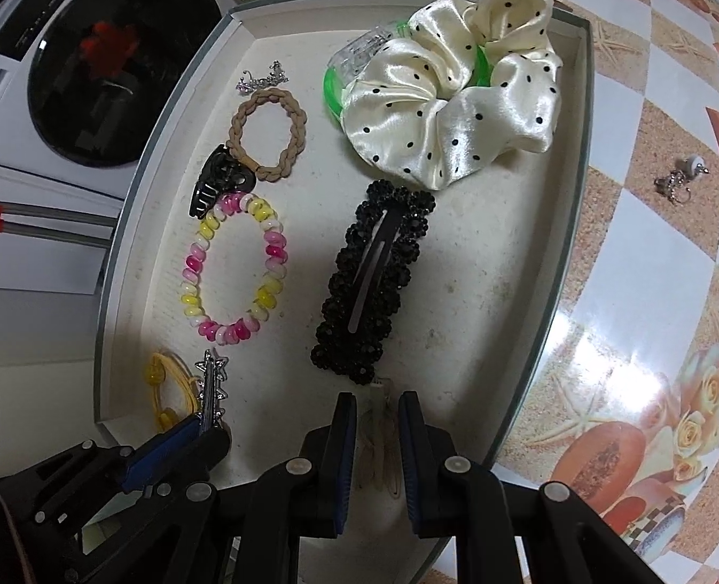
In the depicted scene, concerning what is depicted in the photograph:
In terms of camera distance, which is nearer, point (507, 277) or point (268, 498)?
point (268, 498)

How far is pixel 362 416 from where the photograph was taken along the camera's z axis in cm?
12.7

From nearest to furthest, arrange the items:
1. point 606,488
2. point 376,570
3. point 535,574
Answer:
1. point 535,574
2. point 606,488
3. point 376,570

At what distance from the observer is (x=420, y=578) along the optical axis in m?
0.085

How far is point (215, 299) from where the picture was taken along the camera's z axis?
6.15 inches

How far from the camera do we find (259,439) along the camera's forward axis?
0.470ft

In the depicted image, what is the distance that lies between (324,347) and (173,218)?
0.130 metres

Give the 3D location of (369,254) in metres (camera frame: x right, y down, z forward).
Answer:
(0.004, -0.014, 0.124)

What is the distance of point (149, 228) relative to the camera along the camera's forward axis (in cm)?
16.9

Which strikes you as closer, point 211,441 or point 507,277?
point 507,277

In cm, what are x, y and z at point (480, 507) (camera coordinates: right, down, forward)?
(2.6, 4.6, 5.5)

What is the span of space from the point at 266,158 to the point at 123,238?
3.78 inches

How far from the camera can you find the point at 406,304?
0.127 metres

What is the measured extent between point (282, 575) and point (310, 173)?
0.482 ft

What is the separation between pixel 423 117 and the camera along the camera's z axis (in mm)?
103

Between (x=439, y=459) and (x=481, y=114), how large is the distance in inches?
4.09

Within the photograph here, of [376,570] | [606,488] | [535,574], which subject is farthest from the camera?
[376,570]

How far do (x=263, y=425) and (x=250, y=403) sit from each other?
0.040 feet

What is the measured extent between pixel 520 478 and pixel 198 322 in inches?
6.66

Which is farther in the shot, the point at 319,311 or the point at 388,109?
the point at 319,311

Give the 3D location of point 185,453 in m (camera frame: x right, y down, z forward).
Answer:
(-0.081, 0.071, 0.122)

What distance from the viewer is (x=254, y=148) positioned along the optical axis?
15.7 centimetres

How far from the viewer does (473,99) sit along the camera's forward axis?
0.286ft
